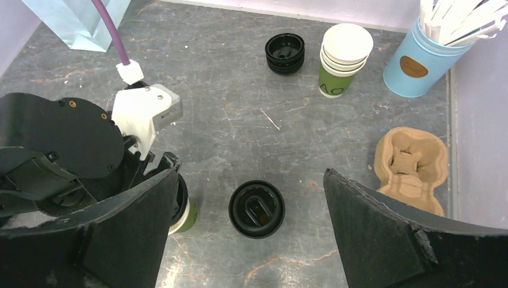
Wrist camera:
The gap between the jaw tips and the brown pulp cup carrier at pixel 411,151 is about 18 inches.
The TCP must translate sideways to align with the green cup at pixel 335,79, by 7 inches to the right.
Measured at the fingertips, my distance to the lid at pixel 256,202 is 10 inches.
